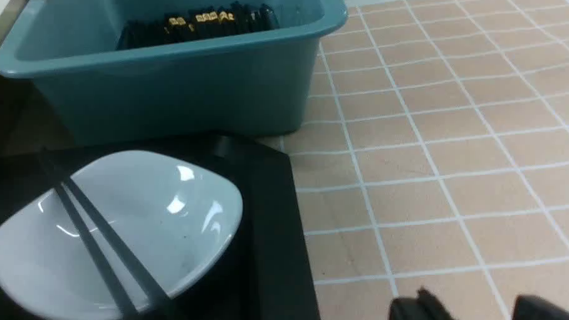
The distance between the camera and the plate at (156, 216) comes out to 31 centimeters.
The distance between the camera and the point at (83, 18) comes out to 47 centimeters.
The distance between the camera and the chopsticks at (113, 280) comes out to 25 centimeters.
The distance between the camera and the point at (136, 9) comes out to 56 centimeters.
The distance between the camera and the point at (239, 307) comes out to 27 centimeters.
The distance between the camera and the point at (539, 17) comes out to 49 centimeters.
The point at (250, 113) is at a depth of 37 centimeters.
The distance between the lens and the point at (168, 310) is 24 centimeters.
